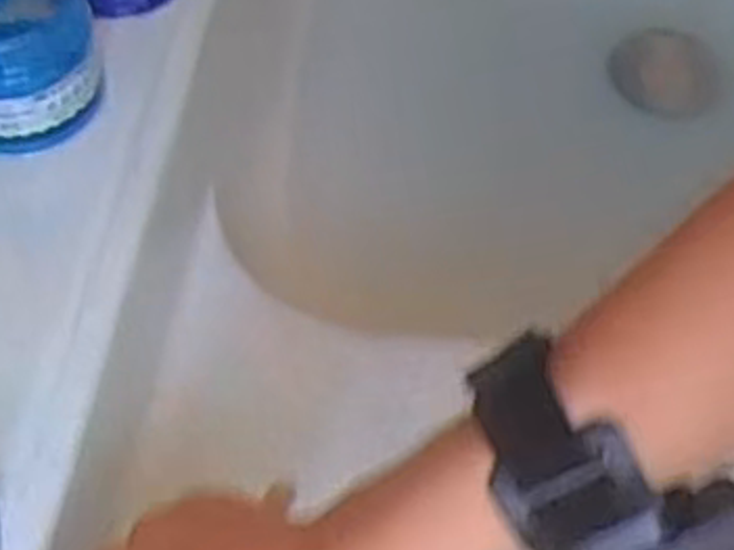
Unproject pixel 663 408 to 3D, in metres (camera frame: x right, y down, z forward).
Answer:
(0.072, 0.032, 0.305)

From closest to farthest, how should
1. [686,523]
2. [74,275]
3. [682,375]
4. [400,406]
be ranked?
[682,375] < [686,523] < [74,275] < [400,406]

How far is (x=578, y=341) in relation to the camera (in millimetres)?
314

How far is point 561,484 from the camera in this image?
306mm

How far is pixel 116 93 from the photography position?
0.465m

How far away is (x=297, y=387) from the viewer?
0.486 meters

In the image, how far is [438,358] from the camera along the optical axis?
0.488 m

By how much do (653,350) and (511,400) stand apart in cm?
3.7

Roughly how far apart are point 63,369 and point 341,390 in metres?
0.119

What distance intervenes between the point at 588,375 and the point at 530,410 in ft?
0.055

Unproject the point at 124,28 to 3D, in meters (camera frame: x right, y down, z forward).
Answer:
(-0.091, -0.093, 0.479)

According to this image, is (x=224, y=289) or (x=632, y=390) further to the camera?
(x=224, y=289)

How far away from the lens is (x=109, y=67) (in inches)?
18.27

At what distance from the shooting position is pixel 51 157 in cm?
44.5

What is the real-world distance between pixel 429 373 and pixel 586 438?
180 mm

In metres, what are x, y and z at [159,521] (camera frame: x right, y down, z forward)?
(-0.059, 0.071, 0.366)

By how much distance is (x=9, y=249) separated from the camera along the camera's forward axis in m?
0.422

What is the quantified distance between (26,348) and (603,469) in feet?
0.632

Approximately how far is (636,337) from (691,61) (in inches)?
19.21

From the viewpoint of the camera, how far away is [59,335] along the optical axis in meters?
0.408

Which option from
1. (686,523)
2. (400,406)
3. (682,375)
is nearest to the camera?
(682,375)

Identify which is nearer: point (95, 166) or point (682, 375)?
point (682, 375)

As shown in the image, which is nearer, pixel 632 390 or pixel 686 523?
pixel 632 390
